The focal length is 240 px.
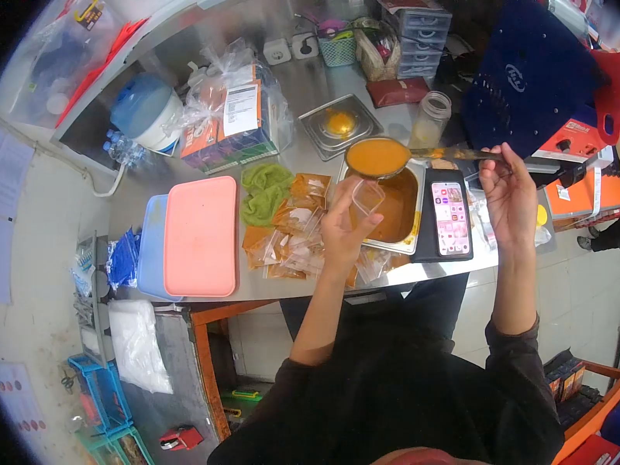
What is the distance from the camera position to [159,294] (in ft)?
1.921

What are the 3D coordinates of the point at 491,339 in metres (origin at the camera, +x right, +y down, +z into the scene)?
(0.313, 0.187, 0.293)

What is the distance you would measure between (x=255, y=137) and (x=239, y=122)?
0.051 meters

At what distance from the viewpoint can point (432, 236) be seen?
0.451 m

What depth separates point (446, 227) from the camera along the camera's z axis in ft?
1.431

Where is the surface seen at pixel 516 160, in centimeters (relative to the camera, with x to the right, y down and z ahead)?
(23.2, -8.5, 18.5)

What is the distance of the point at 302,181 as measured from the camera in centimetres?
54.2

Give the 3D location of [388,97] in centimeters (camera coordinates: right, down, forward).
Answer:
(19.7, -35.7, 52.7)

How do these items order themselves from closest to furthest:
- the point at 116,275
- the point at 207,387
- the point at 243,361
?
1. the point at 207,387
2. the point at 116,275
3. the point at 243,361

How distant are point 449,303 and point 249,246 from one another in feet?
1.831

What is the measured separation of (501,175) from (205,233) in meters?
0.615

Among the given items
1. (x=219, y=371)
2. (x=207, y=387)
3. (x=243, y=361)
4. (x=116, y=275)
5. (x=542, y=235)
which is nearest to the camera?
(x=542, y=235)

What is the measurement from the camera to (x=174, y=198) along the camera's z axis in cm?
59.5

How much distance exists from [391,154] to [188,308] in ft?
2.064

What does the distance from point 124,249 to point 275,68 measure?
810 millimetres

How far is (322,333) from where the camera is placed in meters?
0.363

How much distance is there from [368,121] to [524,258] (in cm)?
49.1

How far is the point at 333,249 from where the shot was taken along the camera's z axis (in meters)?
0.324

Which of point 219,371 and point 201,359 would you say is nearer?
point 201,359

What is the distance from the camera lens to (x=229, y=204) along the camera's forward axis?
570mm

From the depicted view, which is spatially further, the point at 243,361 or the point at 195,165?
the point at 243,361

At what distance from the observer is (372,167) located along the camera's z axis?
198 millimetres

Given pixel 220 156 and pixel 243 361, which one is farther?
pixel 243 361
